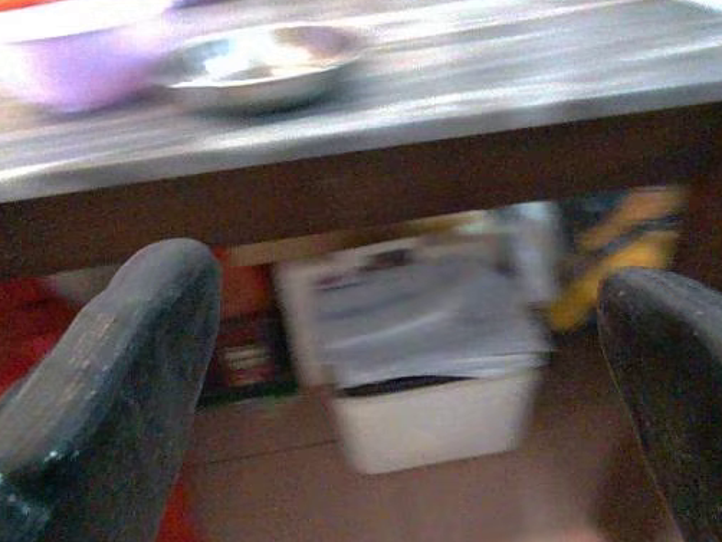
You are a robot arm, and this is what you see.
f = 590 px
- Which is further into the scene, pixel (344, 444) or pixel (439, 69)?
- pixel (344, 444)
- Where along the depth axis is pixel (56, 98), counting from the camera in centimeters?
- 41.0 centimeters
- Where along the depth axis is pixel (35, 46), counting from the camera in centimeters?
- 37.3 centimeters
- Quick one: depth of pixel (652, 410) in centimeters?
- 8.5 centimeters
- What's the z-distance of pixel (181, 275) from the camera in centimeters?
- 8.6 centimeters
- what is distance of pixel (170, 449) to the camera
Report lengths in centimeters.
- 8.1 centimeters
